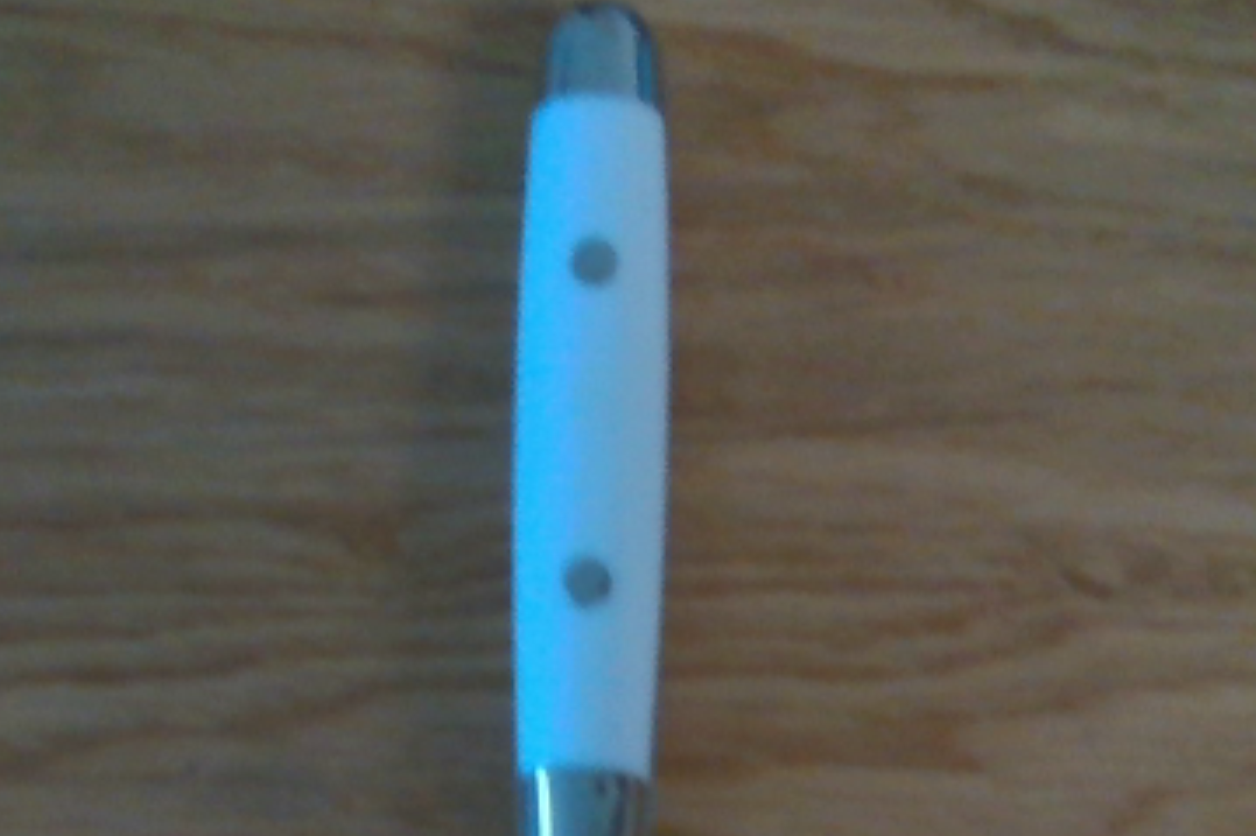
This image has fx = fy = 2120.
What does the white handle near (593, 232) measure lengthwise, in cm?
7.3
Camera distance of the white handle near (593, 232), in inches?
8.7
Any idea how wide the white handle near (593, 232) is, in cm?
1.5
